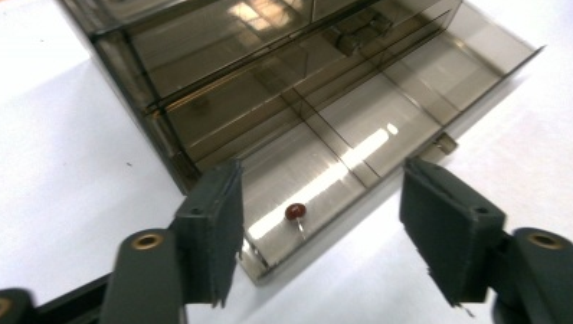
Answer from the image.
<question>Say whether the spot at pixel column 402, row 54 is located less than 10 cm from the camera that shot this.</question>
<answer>no</answer>
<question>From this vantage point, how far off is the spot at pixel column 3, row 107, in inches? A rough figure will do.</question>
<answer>I'd estimate 8 in.</answer>
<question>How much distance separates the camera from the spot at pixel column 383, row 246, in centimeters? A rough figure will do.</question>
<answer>Somewhere near 16 cm.</answer>
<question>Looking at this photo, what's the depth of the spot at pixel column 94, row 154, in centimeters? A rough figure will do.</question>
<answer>It's roughly 18 cm from the lens.</answer>
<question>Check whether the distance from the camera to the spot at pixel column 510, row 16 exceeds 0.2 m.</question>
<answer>yes</answer>
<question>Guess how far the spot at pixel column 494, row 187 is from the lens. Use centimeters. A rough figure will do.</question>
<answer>Roughly 18 cm.</answer>
